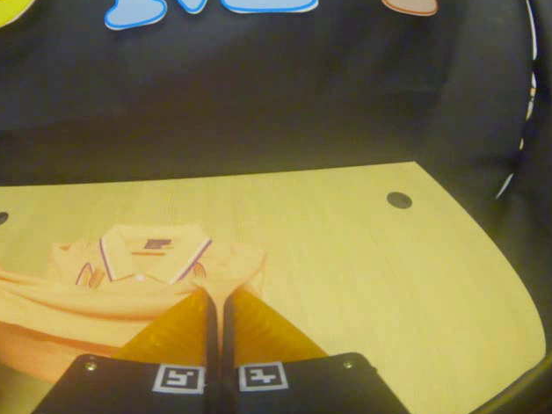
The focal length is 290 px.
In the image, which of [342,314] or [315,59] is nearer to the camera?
[342,314]

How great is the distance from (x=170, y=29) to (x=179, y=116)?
177 mm

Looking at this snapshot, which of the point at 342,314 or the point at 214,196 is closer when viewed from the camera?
the point at 342,314

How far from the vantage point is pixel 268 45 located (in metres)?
0.379

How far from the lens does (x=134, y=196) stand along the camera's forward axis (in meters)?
0.493

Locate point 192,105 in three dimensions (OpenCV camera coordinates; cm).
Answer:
(-13.8, -19.7, 43.5)

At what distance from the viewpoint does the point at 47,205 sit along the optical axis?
17.25 inches

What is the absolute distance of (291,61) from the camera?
40.7cm

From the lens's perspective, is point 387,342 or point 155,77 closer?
point 387,342

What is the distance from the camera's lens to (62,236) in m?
0.382

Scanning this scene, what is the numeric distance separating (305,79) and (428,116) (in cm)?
32.0

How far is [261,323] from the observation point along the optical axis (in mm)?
115

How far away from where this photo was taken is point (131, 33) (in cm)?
31.8

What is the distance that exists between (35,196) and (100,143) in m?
0.227

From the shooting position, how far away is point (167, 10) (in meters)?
0.304

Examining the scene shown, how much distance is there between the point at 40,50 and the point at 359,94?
23.83 inches

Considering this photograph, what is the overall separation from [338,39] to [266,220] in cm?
37.1

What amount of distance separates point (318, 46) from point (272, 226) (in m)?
0.349

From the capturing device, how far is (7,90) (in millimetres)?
312

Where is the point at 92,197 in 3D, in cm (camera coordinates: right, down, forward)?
(-36.4, -1.3, 47.9)

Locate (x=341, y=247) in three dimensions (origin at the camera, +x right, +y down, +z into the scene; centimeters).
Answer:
(10.3, 7.2, 42.6)
